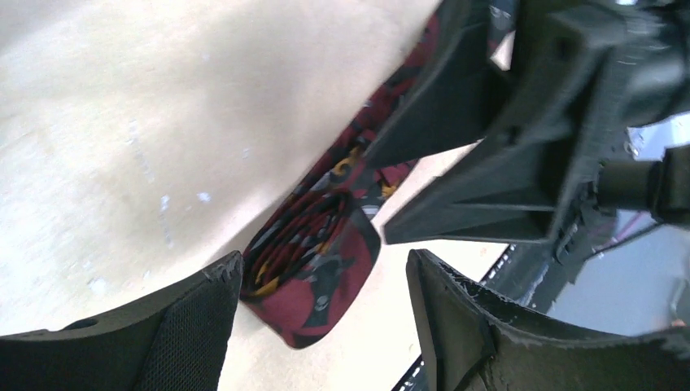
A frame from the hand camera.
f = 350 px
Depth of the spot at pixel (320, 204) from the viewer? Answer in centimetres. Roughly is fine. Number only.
23
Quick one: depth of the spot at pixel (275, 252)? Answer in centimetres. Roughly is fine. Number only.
22
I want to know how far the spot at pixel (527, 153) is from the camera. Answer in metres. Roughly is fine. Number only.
0.14
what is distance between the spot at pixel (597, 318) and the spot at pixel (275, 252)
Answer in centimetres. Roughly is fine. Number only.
52
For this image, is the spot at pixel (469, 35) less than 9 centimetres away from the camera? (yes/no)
no
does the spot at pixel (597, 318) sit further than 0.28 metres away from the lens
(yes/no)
yes
